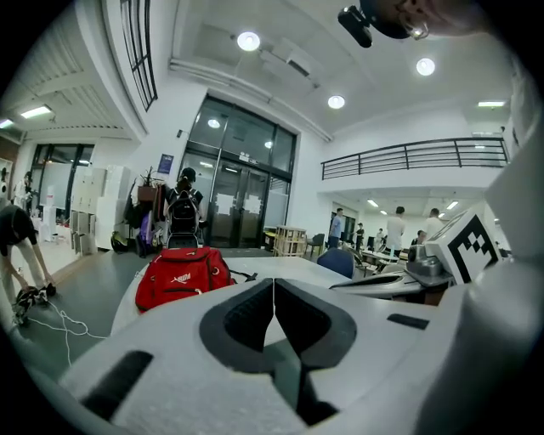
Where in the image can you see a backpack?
(184,276)
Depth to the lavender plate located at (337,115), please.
I can't spot any lavender plate.
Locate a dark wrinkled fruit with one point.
There isn't a dark wrinkled fruit in this view.
